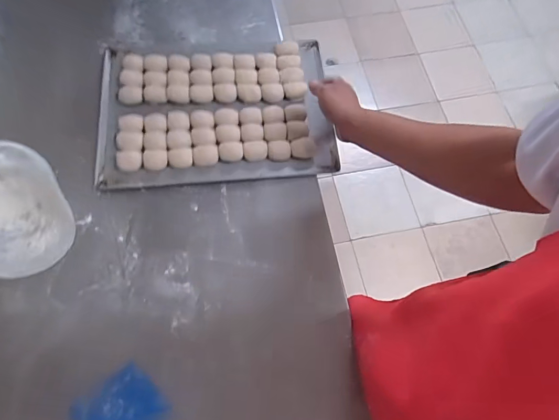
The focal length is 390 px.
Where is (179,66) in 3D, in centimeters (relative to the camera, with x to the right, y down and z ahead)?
(-20.8, -29.6, 80.7)

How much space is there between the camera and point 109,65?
81.2cm

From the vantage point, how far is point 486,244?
1469 mm

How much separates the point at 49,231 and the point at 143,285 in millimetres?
183

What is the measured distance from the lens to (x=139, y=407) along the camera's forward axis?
1.880 ft

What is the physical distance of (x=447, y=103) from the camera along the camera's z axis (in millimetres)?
1863

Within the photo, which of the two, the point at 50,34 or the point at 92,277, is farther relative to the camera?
the point at 50,34

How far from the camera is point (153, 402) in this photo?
22.67 inches

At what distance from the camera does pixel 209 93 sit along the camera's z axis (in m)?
0.79

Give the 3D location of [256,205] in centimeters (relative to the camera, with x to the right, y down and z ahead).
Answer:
(-4.3, -0.9, 71.7)

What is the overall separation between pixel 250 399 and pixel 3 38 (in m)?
0.93

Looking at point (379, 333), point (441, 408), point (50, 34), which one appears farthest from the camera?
point (50, 34)

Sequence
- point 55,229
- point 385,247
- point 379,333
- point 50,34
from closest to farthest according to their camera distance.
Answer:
1. point 379,333
2. point 55,229
3. point 50,34
4. point 385,247

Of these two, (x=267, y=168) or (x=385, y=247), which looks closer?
(x=267, y=168)

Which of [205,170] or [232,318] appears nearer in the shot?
[232,318]

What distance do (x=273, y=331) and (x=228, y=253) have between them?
153mm

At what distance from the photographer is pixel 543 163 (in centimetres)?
33.4

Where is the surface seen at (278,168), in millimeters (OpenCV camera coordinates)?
(-1, -78, 734)

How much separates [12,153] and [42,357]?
0.33m

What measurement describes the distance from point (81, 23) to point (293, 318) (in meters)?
0.79

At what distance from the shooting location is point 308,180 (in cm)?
73.0

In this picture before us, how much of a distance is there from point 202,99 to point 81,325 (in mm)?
473

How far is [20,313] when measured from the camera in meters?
0.63
